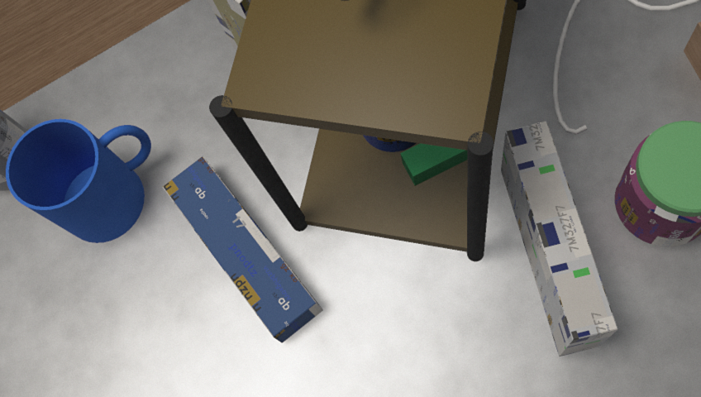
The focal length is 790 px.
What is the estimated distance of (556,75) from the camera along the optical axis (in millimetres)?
785

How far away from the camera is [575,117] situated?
773 millimetres

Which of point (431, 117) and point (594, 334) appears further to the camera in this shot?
point (594, 334)

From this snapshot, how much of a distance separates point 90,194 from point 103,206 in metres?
0.03

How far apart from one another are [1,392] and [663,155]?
2.116 ft

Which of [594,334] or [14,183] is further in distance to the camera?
[14,183]

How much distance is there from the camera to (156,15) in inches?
79.70

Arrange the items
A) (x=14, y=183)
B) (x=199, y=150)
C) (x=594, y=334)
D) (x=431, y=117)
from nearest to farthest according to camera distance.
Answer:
(x=431, y=117), (x=594, y=334), (x=14, y=183), (x=199, y=150)

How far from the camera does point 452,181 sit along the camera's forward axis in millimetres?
754

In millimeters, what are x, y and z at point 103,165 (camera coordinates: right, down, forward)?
(-224, -30, 718)

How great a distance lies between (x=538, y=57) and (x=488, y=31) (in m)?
0.30

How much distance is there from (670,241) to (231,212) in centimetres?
40.2

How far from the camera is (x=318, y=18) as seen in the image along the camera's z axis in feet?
1.76

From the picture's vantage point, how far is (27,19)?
2.08 metres

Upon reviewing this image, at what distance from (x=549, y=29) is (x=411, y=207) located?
0.785 feet

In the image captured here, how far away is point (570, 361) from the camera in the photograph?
70.0 cm

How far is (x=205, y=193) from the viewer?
0.76 metres

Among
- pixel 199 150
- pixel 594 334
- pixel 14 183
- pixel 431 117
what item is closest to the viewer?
pixel 431 117

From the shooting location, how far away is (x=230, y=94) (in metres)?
0.53

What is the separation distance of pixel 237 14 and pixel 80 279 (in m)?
0.31

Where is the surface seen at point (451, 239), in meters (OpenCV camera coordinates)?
(0.094, 0.038, 0.736)

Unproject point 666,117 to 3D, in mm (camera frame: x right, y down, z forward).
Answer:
(305, -78, 761)
